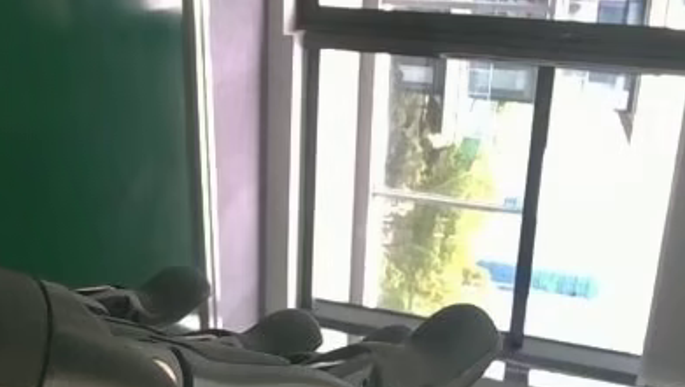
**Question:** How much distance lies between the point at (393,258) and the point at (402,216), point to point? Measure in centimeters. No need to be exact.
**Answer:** 19 cm

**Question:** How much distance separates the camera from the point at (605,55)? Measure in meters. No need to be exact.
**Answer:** 2.68 m

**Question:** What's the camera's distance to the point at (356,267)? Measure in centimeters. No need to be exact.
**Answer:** 325 cm

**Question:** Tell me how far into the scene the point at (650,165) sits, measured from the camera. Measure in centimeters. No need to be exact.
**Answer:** 277 cm

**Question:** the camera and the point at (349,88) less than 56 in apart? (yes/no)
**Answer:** No

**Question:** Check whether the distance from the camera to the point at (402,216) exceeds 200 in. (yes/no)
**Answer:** No

